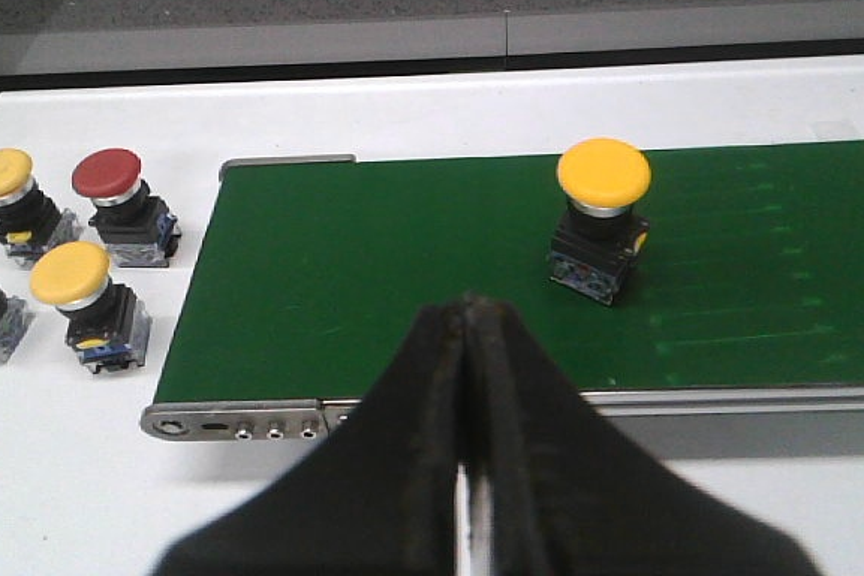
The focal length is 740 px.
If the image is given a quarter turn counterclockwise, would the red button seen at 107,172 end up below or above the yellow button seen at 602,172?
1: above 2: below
2
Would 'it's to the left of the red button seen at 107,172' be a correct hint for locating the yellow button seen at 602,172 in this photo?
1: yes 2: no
2
